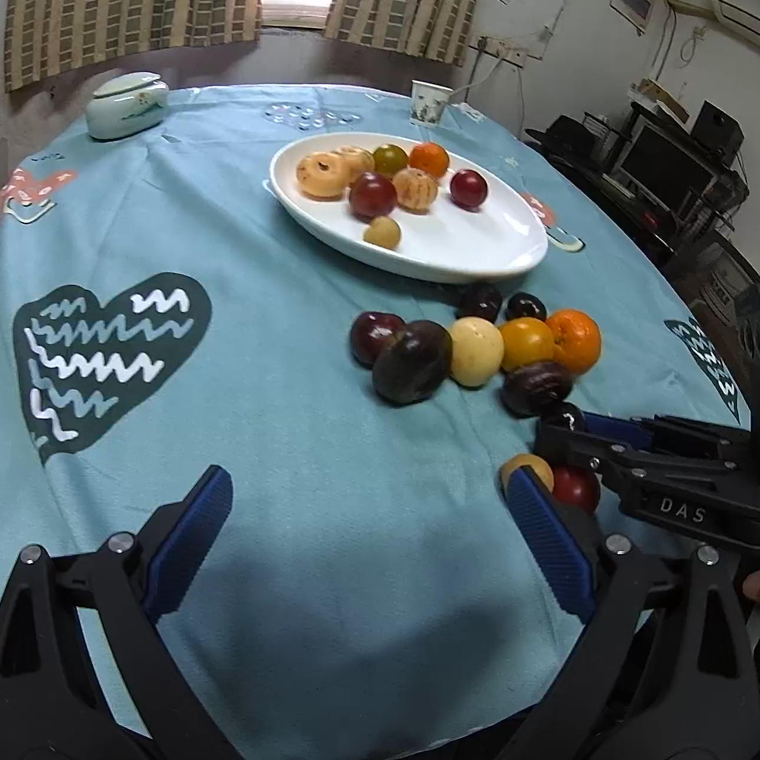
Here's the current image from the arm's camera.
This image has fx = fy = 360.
Is the dark brown fruit seen at [413, 366] too wide for a parallel gripper with a 110 millimetres stroke?
=> no
relative to the dark brown fruit seen at [413, 366], is the teal cloth seen at [369, 603] down or up in the photo
=> down
Benchmarked against the teal cloth seen at [369, 603], is the small tan round fruit seen at [478, 342] farther or closer from the viewer's standpoint?
=> farther
Given the teal cloth seen at [369, 603], is the small tan round fruit seen at [478, 342] down or up from it in the picture?
=> up
